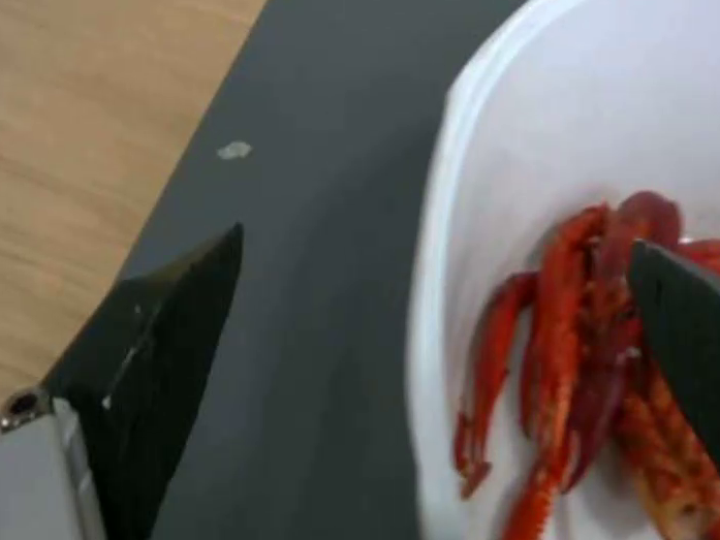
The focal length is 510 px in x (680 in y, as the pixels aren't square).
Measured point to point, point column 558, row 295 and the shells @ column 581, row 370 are 2 cm apart.
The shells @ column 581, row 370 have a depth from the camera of 16 cm.
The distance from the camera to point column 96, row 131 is 24 cm.
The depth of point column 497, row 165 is 15 cm.
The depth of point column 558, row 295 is 17 cm.
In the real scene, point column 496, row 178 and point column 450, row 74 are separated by 13 cm, point to point.
